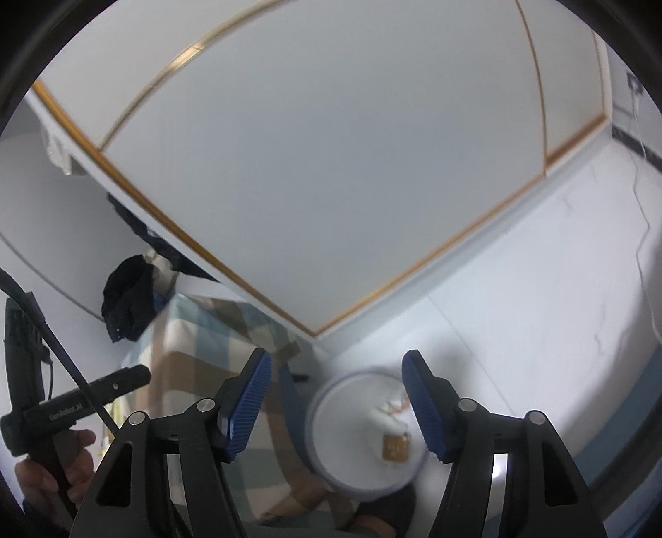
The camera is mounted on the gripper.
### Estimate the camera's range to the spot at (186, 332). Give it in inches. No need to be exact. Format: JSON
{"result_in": 13}

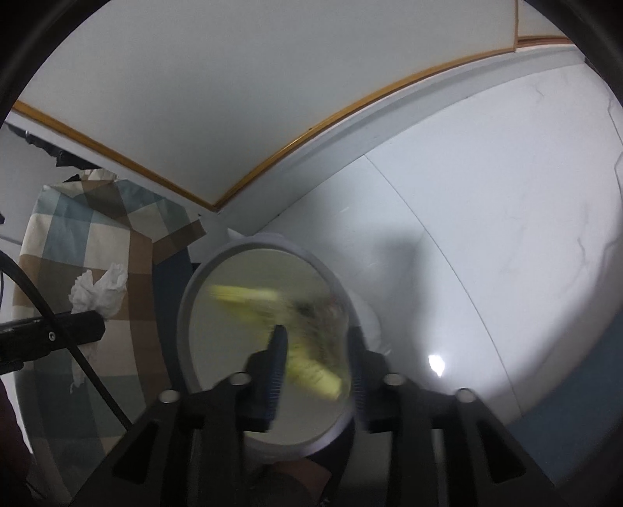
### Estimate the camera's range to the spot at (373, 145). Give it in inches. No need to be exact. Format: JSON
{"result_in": 16}

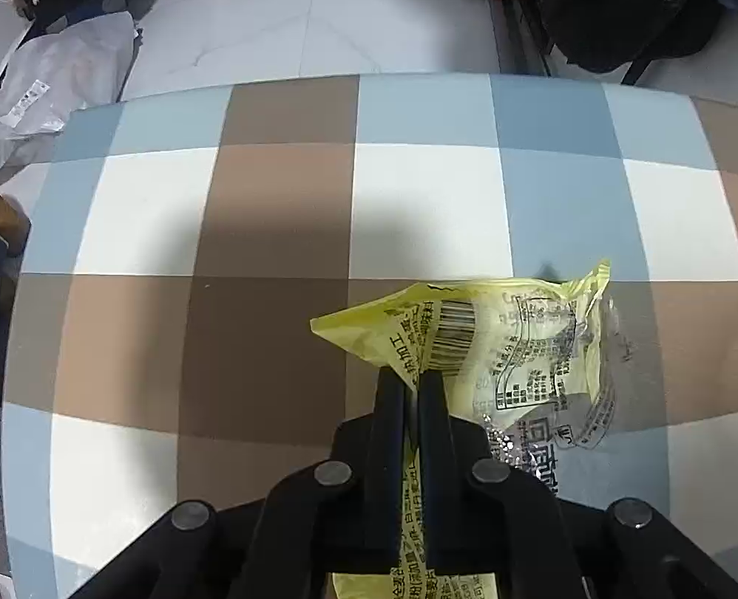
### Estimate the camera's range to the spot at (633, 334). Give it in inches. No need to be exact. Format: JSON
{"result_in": 6}

